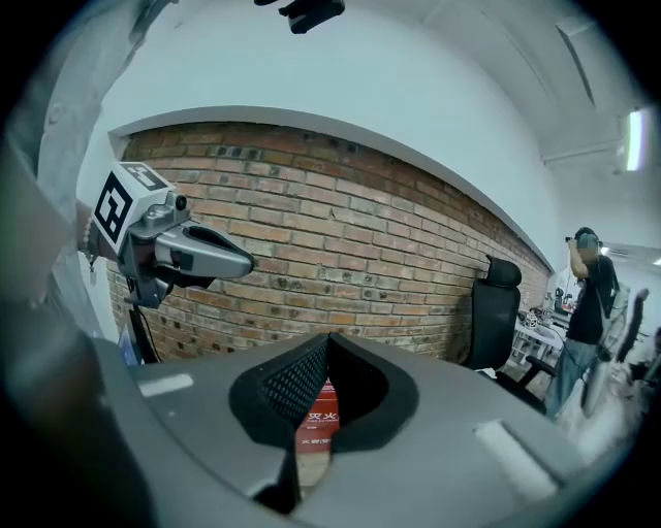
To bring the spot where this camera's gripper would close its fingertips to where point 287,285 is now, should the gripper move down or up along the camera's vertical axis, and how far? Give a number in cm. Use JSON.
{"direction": "down", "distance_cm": 5.1}

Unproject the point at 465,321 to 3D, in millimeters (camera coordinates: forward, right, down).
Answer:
(817, 901, 426)

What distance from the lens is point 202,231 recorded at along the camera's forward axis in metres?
0.17

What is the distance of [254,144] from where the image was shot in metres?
0.50

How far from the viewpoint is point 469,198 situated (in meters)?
0.71

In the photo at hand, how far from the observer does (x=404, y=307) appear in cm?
69.8

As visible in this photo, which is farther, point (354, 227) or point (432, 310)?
point (432, 310)

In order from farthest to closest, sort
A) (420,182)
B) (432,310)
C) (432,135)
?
1. (432,310)
2. (420,182)
3. (432,135)

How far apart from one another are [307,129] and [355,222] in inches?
16.10

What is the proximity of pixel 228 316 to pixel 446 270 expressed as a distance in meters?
1.07

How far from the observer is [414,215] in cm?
65.5

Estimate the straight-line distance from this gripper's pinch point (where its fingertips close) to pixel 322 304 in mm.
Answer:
531

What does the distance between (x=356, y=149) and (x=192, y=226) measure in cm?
65.7

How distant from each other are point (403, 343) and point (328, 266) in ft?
1.95

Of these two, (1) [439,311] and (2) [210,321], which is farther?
(1) [439,311]

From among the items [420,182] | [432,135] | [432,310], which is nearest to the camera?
[432,135]

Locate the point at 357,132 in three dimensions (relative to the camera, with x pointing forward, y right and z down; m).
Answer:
(0.456, 0.092, -0.444)

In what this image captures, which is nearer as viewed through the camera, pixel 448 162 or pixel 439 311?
pixel 448 162

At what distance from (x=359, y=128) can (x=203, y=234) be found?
55.2 cm

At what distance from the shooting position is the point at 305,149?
53.7cm

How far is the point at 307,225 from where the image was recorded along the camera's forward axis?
574 millimetres

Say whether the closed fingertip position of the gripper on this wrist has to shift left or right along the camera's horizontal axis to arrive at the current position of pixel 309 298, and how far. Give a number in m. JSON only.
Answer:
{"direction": "left", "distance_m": 0.083}

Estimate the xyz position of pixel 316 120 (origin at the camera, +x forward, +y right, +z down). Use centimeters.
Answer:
(42.2, -5.2, -46.8)

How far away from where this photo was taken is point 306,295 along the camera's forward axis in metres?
0.60

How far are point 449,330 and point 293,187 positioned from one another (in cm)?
117.5

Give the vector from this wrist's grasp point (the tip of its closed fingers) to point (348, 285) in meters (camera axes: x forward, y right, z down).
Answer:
(0.524, 0.076, 0.058)

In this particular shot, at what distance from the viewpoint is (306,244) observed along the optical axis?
1.907ft
